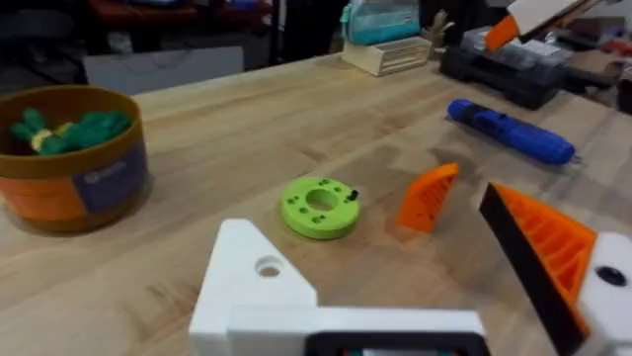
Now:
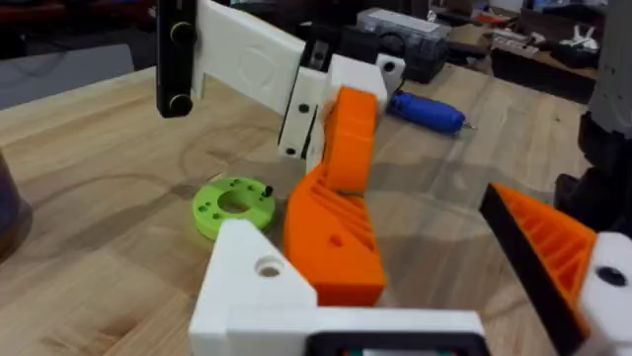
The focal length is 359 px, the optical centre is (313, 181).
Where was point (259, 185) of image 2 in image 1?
[345, 188]
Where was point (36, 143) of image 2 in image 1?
[162, 124]
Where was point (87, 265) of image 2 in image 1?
[189, 233]
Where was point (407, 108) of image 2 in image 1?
[508, 133]
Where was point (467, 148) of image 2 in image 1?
[572, 185]
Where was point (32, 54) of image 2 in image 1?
[164, 50]
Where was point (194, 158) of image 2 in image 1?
[288, 155]
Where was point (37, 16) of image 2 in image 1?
[173, 17]
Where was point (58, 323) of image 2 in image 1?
[162, 276]
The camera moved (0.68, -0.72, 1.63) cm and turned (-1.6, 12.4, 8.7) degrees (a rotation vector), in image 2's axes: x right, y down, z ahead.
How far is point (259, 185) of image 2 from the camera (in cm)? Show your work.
Same point in image 1: (345, 188)
Lens distortion: small
Without the rotation = (345, 188) rotated by (1.6, -12.4, -8.7) degrees = (267, 179)
Parallax in x = 267 − 259 = 8 px, too small to triangulate
Depth by eye ≈ 41.0 cm
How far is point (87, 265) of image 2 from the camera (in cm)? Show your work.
Same point in image 1: (189, 233)
Lens distortion: small
Without the rotation = (189, 233) rotated by (1.6, -12.4, -8.7) degrees = (105, 254)
Parallax in x = 105 − 87 = 18 px
Pixels from centre = 105 − 313 = -208 px
Depth = (focal length × move right − pixels from centre × move ahead) / parallax = (359 × 0.68 − (-208) × 1.63) / 18 = (244.12 − (-339.04)) / 18 = 583.16 / 18 = 32.4 cm
